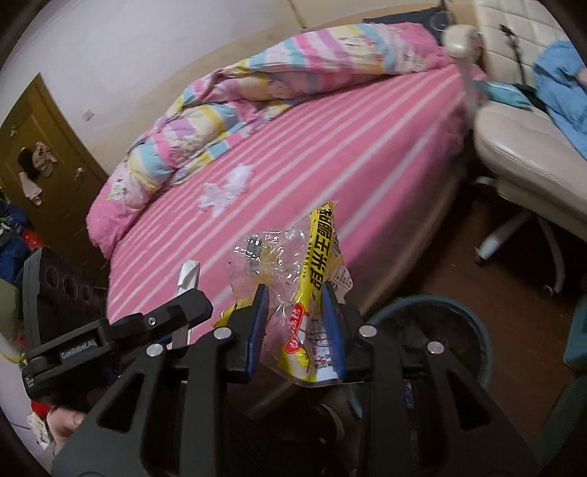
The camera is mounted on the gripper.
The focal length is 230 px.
| the bin at <459, 338> z distance from camera | 13 inches |
| point <215, 142> to point <336, 346> depth separation | 26 inches |
| point <242, 173> depth from viewpoint | 20 inches |
| which nearer point <270, 265> or the snack wrapper at <312, 294> | the snack wrapper at <312, 294> |
